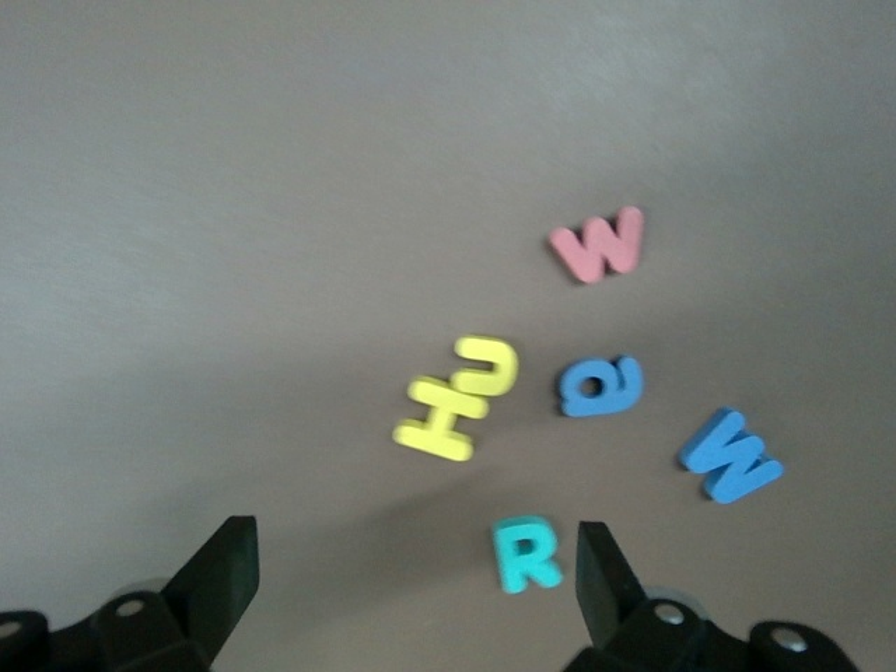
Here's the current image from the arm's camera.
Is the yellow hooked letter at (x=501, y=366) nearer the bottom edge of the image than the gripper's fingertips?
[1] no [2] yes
1
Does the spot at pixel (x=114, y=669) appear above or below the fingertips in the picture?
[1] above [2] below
2
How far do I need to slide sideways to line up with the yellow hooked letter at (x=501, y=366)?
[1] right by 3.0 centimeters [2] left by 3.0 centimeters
1
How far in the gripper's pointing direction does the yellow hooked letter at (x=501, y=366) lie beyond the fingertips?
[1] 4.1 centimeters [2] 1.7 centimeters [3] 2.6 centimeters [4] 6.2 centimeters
4
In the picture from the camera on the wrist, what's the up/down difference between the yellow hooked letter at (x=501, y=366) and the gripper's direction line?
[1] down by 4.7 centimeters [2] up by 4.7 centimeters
2
